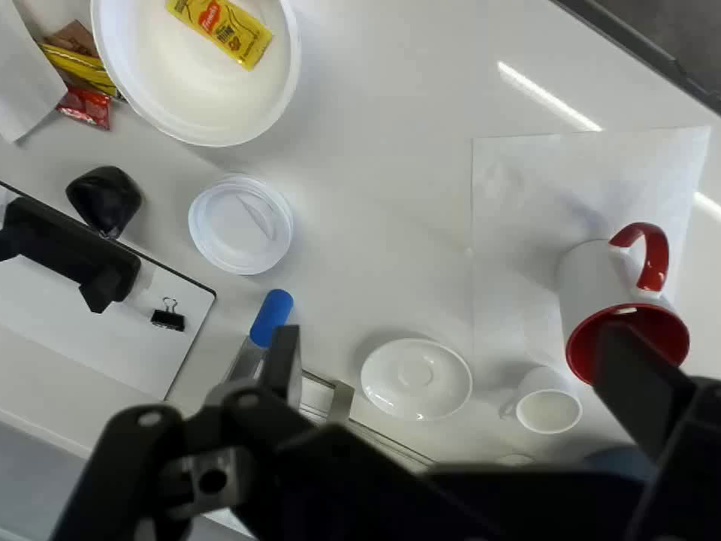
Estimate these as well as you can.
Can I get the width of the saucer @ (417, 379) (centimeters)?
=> 12.1cm
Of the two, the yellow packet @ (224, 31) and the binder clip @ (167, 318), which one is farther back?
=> the binder clip
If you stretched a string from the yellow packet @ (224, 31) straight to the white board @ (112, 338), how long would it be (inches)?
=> 15.5in
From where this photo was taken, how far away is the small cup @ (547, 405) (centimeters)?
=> 57.9cm
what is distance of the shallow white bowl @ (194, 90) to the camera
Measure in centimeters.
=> 46.4cm
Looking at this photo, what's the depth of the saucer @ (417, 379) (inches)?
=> 24.3in
